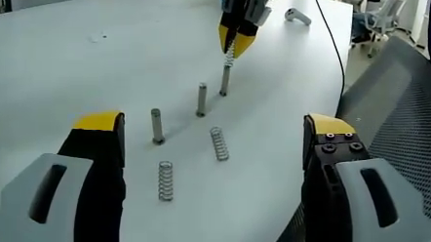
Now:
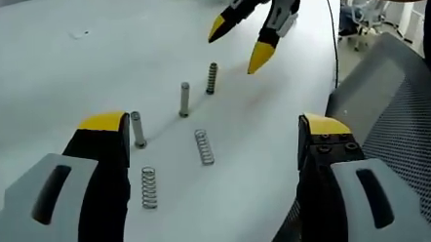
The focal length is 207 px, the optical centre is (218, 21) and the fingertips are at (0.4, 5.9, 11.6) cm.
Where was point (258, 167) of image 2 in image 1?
[270, 163]
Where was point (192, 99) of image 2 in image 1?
[208, 99]
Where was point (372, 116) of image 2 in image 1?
[379, 118]
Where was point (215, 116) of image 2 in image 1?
[230, 115]
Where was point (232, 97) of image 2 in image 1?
[246, 97]
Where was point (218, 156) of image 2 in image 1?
[233, 153]
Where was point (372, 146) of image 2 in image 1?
[379, 147]
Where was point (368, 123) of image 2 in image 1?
[375, 125]
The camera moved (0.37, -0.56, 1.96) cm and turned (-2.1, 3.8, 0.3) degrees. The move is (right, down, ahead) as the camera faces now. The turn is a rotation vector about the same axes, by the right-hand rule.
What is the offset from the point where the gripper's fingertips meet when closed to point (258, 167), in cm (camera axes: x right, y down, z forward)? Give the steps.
Match in image 1: (270, 163)
Lens distortion: large, but it mostly cancels out here
Corrected for the turn = (270, 163) rotated by (2.1, -3.8, -0.3) degrees = (255, 150)
Shift in y = 150 - 167 = -17 px
Pixels from centre = 150 - 21 = 129 px
Depth = (focal length · move down - pixels from centre · move ahead) / shift = (207 · (-0.56) - 129 · 1.96) / (-17) = (-115.92 - 252.84) / (-17) = -368.76 / (-17) = 21.7 cm
Right of the camera ≈ 5.4 cm
Down from the camera ≈ 19.1 cm
From the fingertips = (right, down, depth) - fingertips = (5.4, 19.1, 21.7) - (0.4, 5.9, 11.6) = (5.0, 13.2, 10.1) cm
Would the fingertips close on that exact spot? no
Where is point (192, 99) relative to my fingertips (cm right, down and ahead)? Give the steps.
Match in image 1: (208, 99)
Lens distortion: small
Corrected for the turn = (208, 99) rotated by (2.1, -3.8, -0.3) degrees = (195, 91)
Shift in y = 91 - 99 = -8 px, too small to triangulate
Depth by eye ≈ 33.0 cm
Right of the camera ≈ -4.3 cm
Down from the camera ≈ 13.1 cm
From the fingertips = (right, down, depth) - fingertips = (-4.3, 13.1, 33.0) - (0.4, 5.9, 11.6) = (-4.7, 7.2, 21.4) cm
Would the fingertips close on that exact spot? no
